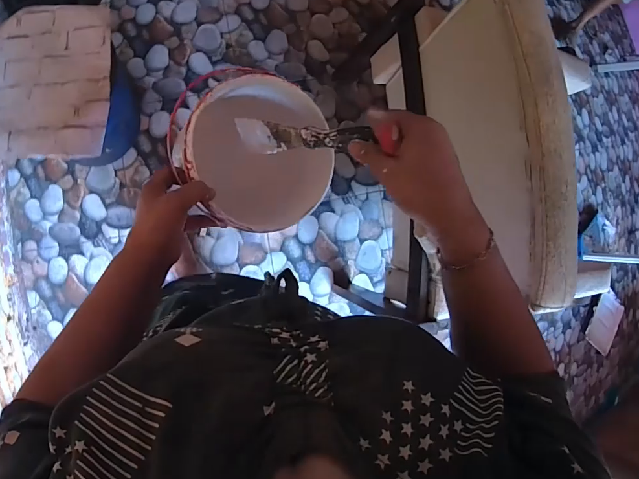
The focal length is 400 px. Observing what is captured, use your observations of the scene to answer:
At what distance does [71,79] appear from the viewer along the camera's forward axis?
0.58 meters

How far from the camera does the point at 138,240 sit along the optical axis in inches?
14.03

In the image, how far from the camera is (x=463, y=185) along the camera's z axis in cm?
31.1

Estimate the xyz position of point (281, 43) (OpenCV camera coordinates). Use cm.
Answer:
(-10.0, -61.5, 114.8)

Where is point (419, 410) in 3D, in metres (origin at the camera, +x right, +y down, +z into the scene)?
(0.067, 0.107, 0.230)

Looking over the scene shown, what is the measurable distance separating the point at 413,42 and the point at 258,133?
509 millimetres

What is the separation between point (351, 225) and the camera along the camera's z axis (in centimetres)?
126.8

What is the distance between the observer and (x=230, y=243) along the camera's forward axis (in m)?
1.16

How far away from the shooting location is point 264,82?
43.0 cm

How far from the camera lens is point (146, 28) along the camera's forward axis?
39.63 inches

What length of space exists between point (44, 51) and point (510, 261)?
0.88 m

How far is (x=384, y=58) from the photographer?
93.6 cm

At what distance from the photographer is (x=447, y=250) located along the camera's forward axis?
31.9 cm

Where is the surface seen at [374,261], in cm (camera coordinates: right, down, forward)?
(18.2, 7.4, 129.2)
